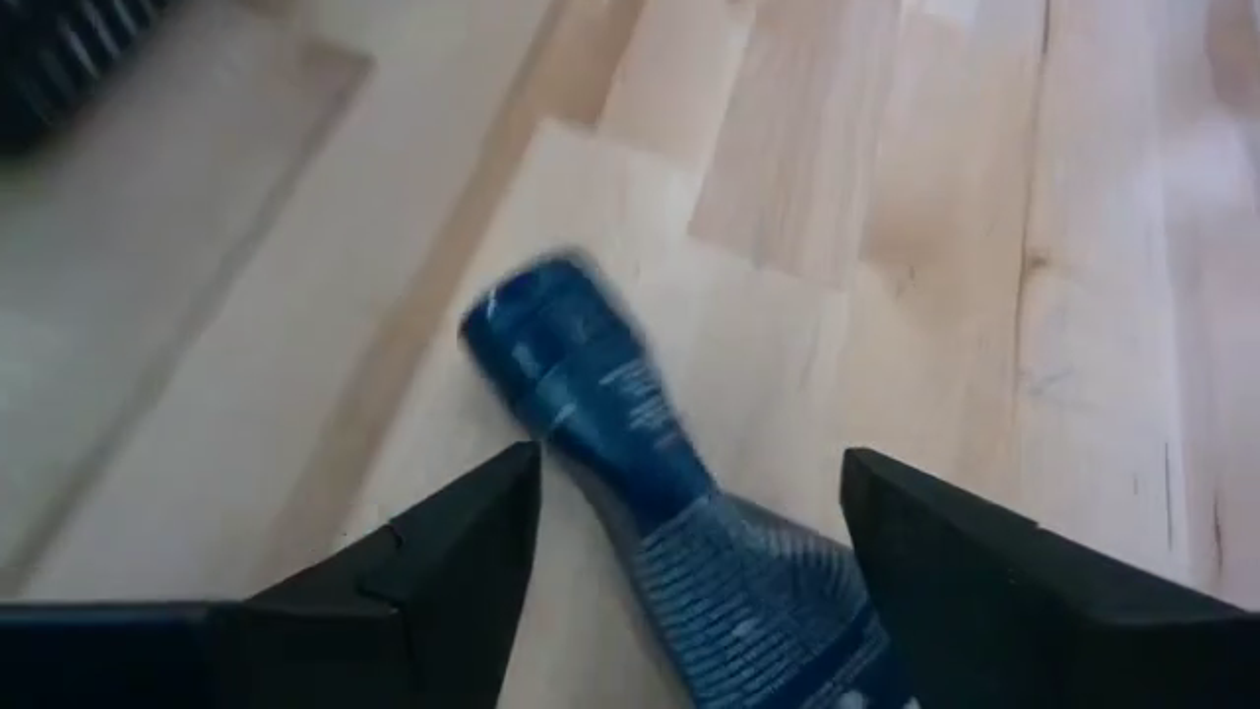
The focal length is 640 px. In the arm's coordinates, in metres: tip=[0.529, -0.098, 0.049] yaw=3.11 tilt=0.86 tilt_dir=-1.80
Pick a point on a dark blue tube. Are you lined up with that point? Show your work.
Dark blue tube: at (599, 412)
Where the gripper would land if lowered straight down: (689, 475)
Offset right in the image ≈ -0.016 m
Offset up in the image ≈ 0.009 m
Image right, in the arm's axes = (cos(yaw), sin(yaw)) = (cos(3.11), sin(3.11)) = (-1.000, 0.032)
Image up, in the arm's axes = (-sin(yaw), cos(yaw)) = (-0.032, -1.000)
Move = offset right × image right + offset up × image up = -0.016 × (-1.000, 0.032) + 0.009 × (-0.032, -1.000) = (0.016, -0.010) m
Goal = tip + move = (0.529, -0.098) + (0.016, -0.010) = (0.545, -0.108) m
Distance to move = √(0.016² + (-0.010)²) = 0.019 m
Lined up (within 0.02 m)? 0.019 < 0.02, so yes
